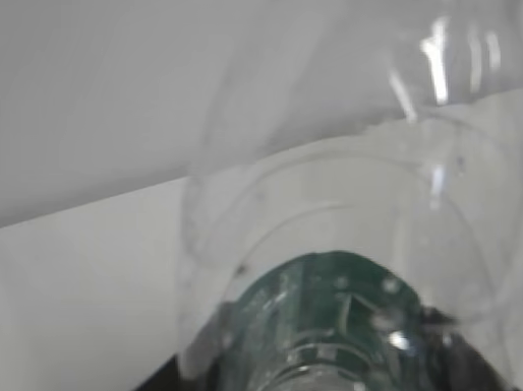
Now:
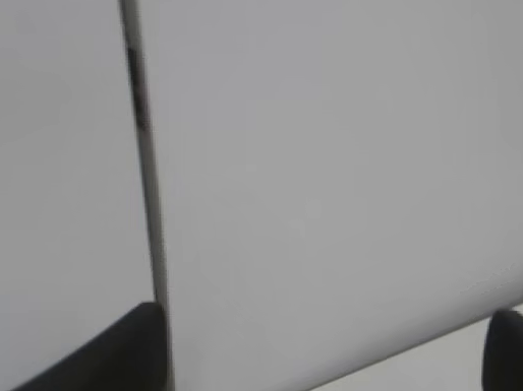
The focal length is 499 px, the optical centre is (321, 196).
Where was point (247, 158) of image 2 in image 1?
out of view
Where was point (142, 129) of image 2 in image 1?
out of view
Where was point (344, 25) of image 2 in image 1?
out of view
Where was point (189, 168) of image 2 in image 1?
out of view
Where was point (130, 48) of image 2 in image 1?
out of view
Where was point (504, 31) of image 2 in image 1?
out of view
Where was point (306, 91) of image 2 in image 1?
out of view
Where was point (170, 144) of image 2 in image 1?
out of view
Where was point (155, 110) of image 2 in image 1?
out of view
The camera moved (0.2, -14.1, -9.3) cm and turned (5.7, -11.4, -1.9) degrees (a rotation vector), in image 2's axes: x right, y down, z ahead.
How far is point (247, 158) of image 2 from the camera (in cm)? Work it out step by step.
Match in image 1: out of view, so can't triangulate
Depth ≈ 27.0 cm
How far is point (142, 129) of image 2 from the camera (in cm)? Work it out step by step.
Match in image 1: out of view, so can't triangulate
Depth ≈ 23.6 cm
